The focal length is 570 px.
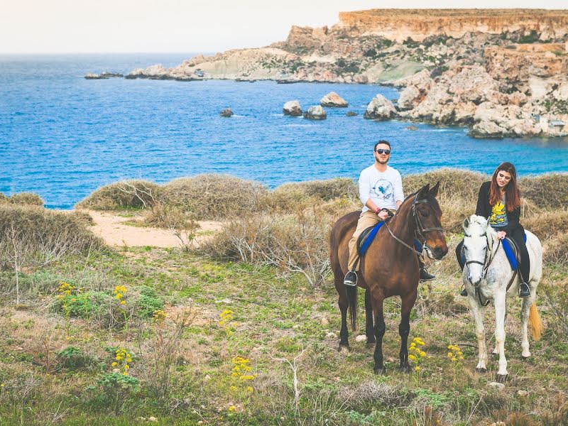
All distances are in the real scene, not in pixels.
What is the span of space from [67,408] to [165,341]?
2398 millimetres

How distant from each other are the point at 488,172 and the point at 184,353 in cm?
3850

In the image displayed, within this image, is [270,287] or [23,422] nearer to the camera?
[23,422]

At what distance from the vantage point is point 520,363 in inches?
295

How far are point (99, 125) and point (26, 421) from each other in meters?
69.9

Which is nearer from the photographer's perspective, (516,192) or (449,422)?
(449,422)

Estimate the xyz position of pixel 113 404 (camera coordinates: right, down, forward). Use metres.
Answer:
(-1.78, 2.00, 5.95)

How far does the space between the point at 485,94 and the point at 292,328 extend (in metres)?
62.7

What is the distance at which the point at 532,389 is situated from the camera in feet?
21.8

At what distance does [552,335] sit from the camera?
27.4ft

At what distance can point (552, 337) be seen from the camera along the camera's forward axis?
827cm

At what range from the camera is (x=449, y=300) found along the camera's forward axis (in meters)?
9.88

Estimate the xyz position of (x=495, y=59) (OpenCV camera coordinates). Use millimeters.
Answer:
(28193, -20351, 74633)

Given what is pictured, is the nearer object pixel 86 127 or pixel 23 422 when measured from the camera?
pixel 23 422

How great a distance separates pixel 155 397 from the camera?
6.21 m

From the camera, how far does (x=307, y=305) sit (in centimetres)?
1011

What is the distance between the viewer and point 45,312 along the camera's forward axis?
347 inches

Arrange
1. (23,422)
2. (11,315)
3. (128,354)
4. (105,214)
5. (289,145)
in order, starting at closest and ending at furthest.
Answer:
(23,422)
(128,354)
(11,315)
(105,214)
(289,145)

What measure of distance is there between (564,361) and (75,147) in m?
54.4

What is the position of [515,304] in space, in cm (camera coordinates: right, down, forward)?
(415, 163, 1003)

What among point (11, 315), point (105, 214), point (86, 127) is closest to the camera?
point (11, 315)

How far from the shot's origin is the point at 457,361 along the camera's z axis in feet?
24.9

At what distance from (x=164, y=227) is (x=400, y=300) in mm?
9096
